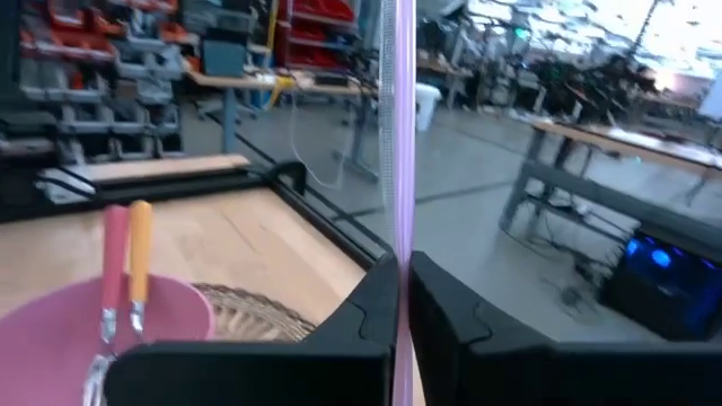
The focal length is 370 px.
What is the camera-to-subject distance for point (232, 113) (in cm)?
251.4

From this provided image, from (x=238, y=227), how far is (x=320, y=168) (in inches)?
102.57

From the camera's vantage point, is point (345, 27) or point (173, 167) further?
point (345, 27)

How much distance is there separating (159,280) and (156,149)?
198.4cm

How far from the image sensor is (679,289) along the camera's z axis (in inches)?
71.27

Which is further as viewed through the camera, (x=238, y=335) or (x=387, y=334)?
(x=238, y=335)

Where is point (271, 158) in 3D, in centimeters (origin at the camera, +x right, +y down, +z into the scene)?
(-75.9, -38.6, 302.3)

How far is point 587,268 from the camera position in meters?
2.292

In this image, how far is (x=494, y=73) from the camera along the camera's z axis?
17.501 ft

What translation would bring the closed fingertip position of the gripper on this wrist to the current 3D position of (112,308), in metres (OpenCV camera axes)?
(-0.221, 0.068, 0.194)

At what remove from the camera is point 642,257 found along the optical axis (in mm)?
1907

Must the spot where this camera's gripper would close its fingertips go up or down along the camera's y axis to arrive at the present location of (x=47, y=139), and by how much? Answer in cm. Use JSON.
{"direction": "up", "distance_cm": 7.5}

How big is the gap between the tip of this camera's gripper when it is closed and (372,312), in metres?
0.042

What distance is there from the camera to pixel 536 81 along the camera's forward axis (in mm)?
4882

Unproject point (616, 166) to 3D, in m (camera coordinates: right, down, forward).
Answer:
(1.899, -0.290, 2.708)

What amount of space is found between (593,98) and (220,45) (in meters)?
2.457

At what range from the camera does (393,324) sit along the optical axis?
0.214 feet

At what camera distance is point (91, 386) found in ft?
0.917

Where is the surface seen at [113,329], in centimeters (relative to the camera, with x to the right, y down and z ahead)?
(-20.7, 10.4, 30.0)

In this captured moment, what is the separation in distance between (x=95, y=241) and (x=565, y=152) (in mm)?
2635

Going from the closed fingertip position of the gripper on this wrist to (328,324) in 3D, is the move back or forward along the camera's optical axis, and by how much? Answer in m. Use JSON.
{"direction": "back", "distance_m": 0.045}

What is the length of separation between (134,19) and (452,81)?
4.820 meters

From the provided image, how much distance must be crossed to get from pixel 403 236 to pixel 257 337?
0.328 meters

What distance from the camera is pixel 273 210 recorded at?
25.07 inches

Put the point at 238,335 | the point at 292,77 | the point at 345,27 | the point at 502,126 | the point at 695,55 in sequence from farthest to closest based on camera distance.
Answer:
the point at 502,126, the point at 345,27, the point at 695,55, the point at 292,77, the point at 238,335

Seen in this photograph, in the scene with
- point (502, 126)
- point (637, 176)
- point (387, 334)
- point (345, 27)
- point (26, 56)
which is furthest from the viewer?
point (502, 126)

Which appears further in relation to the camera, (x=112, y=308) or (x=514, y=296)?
(x=514, y=296)
